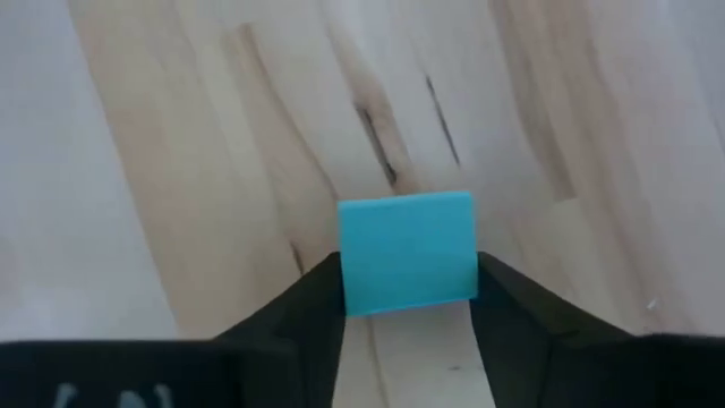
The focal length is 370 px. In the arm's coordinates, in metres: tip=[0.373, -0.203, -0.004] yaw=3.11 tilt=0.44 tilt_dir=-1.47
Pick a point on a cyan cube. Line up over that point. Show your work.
Cyan cube: at (407, 252)
Where the gripper would land: (399, 268)
Error right in the picture ≈ 0.002 m
Error up in the picture ≈ 0.006 m
Picture right, in the arm's axes = (cos(yaw), sin(yaw)) = (cos(3.11), sin(3.11)) = (-1.000, 0.032)
Picture up, in the arm's axes = (-sin(yaw), cos(yaw)) = (-0.032, -1.000)
Move = error right × picture right + error up × picture up = 0.002 × (-1.000, 0.032) + 0.006 × (-0.032, -1.000) = (-0.002, -0.006) m
Goal = tip + move = (0.373, -0.203) + (-0.002, -0.006) = (0.371, -0.209) m
Distance to move = √((-0.002)² + (-0.006)²) = 0.006 m
Lined up to begin with (within 0.02 m)? 0.006 < 0.02, so yes
